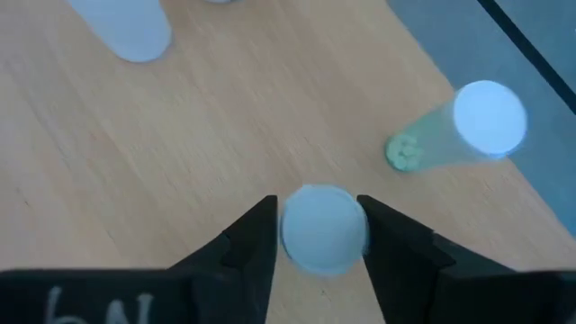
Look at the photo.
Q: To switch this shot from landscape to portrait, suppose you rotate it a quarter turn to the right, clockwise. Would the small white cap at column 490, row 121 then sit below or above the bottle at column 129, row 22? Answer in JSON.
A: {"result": "below"}
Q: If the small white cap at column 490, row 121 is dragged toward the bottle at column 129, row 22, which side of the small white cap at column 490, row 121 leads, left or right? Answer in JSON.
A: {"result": "left"}
